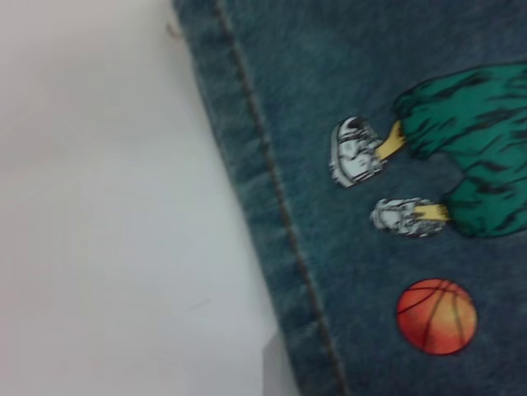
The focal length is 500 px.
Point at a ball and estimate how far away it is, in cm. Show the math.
Pixel: (436, 311)
Edges: (397, 316), (476, 316)
Size in the image = 476 - 397 = 79 px
Actual size ≈ 2.7 cm
Depth = focal length × actual size / size in the image = 500 × 2.7 / 79 = 17.1 cm
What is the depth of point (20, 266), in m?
0.21
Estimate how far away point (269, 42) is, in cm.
18.5
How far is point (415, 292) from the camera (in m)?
0.18
